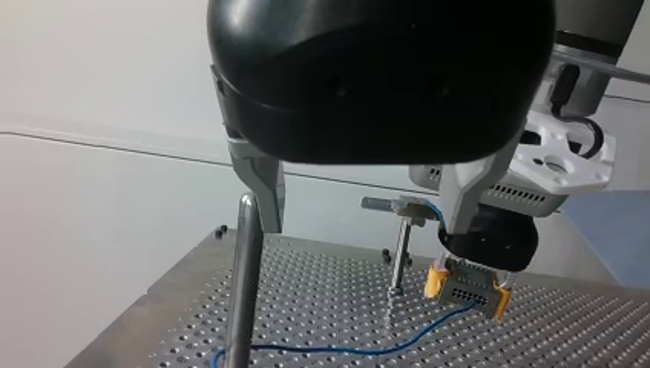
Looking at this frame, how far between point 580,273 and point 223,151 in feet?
3.02

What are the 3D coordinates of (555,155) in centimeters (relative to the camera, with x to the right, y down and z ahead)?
(12.1, -2.3, 25.1)

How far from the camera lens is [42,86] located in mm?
1172

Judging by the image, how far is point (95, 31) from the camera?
3.719ft

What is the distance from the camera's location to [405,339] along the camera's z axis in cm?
43.3

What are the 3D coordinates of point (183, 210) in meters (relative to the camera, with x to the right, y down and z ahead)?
(-0.372, 0.031, 1.178)

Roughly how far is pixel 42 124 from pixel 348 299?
41.96 inches

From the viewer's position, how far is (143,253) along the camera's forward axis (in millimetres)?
1204

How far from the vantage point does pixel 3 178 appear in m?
1.17

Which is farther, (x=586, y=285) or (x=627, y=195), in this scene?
(x=627, y=195)

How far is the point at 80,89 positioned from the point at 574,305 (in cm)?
116.8

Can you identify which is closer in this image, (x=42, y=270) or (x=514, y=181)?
(x=514, y=181)

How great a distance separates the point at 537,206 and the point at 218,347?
0.857 ft

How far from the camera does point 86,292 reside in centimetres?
123.2

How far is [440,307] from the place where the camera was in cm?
52.1

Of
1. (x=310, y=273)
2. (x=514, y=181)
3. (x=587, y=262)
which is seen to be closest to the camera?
(x=514, y=181)

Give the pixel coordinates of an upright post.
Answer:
(242, 292)

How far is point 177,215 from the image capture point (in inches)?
46.48
